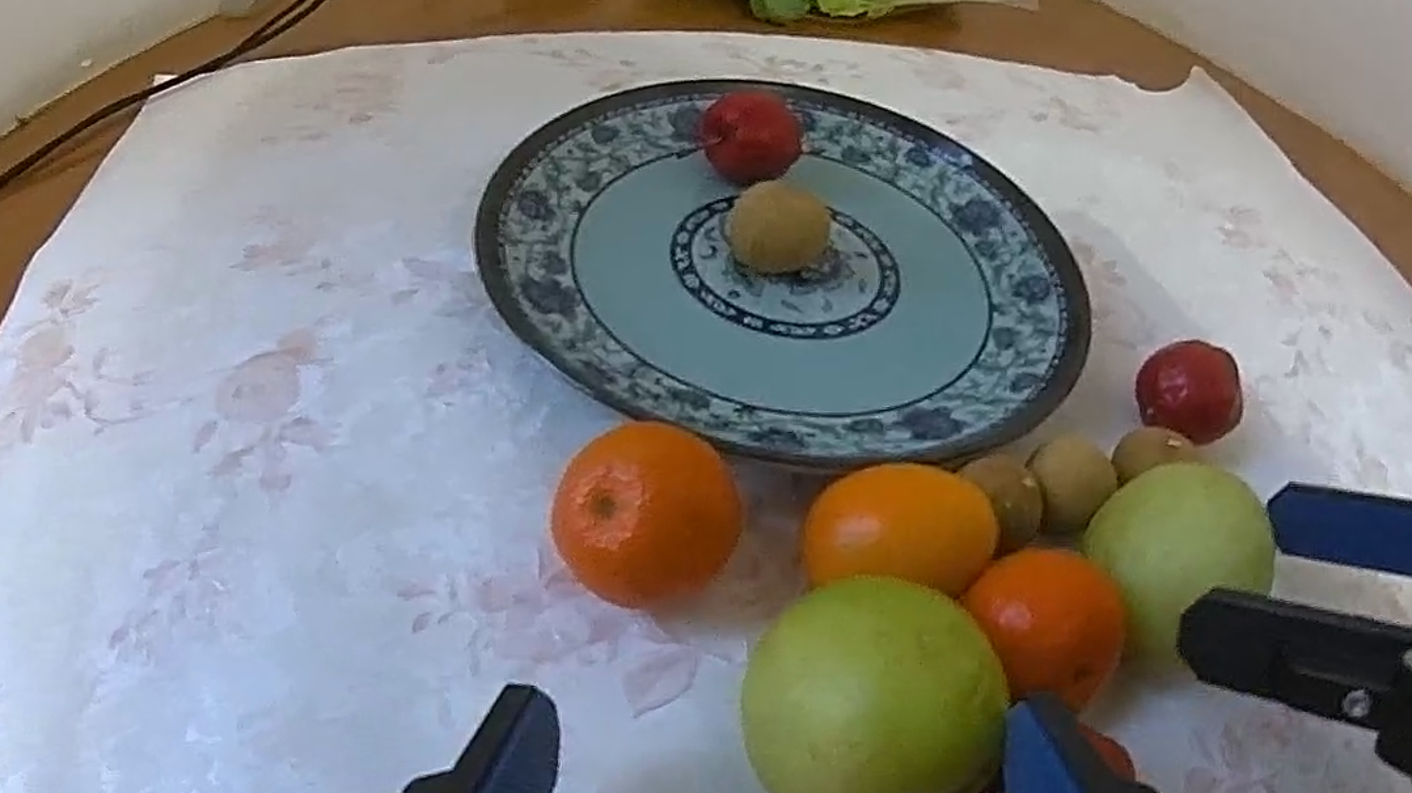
Please compute the straight-line distance between the bright green apple at x=876, y=699 and the red apple at x=1189, y=386. [meters]

0.143 meters.

How much jaw opening does the small brown fruit at x=776, y=221 require (meters)?

0.028 meters.

Out of the small brown fruit at x=776, y=221 and the bright green apple at x=876, y=699, which is closer in?

The bright green apple.

